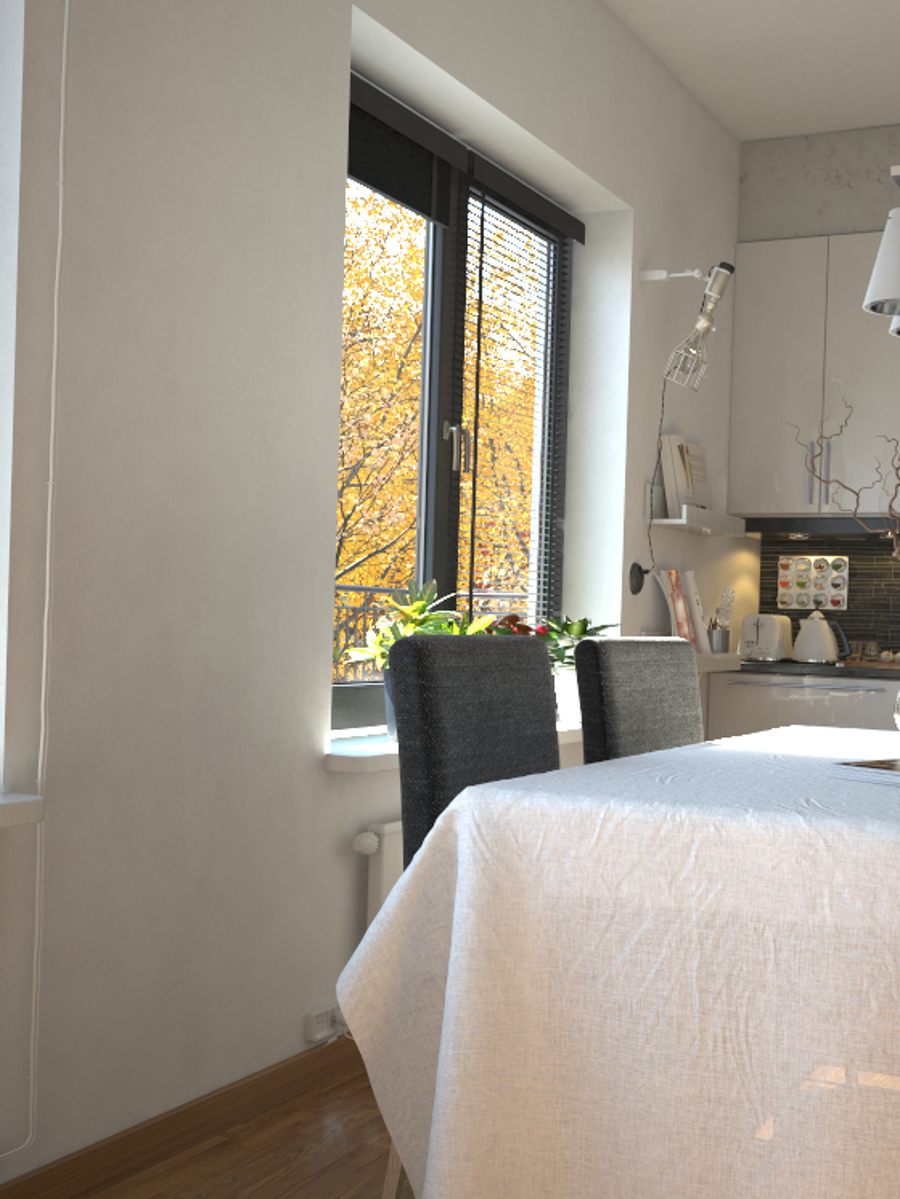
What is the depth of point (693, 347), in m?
4.385
